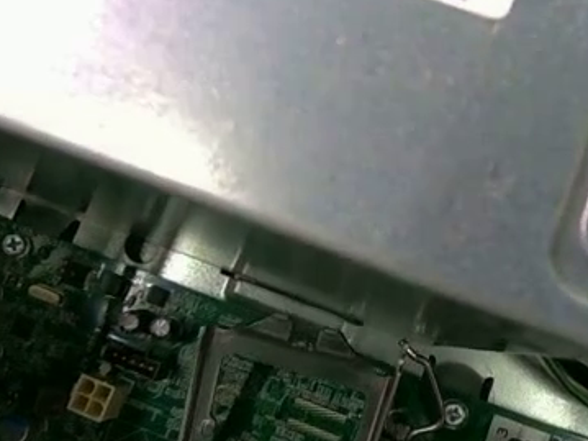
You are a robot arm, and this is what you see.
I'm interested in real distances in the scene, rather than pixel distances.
Distance (the spot at (x=570, y=79), the spot at (x=166, y=379)) = 0.160 meters
Distance (the spot at (x=87, y=372), the spot at (x=238, y=425)) = 0.044 meters
Distance (the spot at (x=107, y=238), the spot at (x=167, y=281)) = 0.025 meters
distance from camera to the spot at (x=166, y=379) = 0.184 meters
